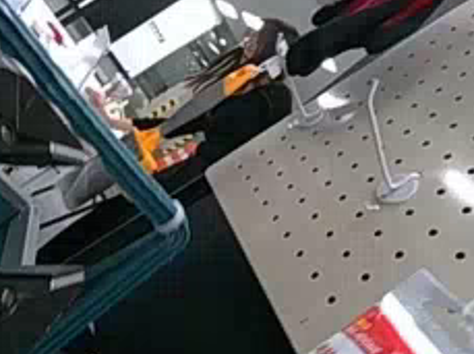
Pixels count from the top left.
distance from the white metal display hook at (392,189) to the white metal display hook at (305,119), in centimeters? Approx. 17.4 cm
